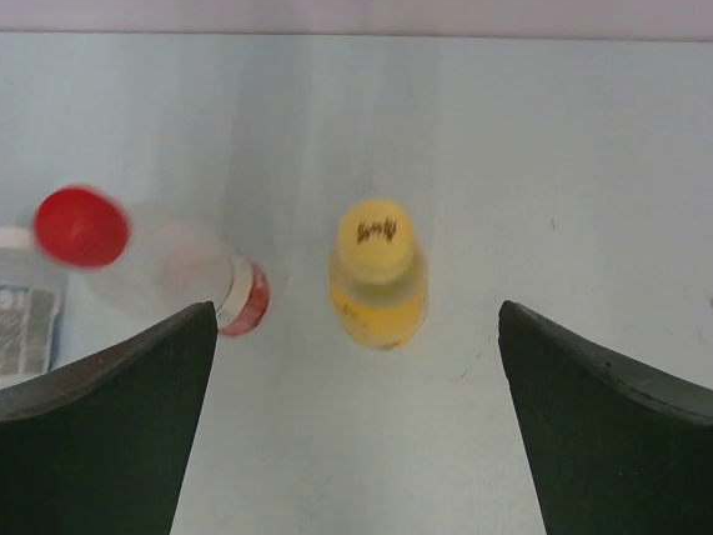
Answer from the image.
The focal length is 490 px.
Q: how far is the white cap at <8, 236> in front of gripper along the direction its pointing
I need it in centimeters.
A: 17.5 cm
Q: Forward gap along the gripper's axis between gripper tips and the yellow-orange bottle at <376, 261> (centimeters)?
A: 3.6 cm
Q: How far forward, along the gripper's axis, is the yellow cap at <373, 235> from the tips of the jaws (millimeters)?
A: 44 mm
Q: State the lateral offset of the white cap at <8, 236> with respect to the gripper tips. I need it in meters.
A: 0.279 m to the left
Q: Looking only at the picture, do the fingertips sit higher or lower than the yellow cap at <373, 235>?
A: lower
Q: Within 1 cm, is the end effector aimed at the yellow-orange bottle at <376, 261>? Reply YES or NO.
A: NO
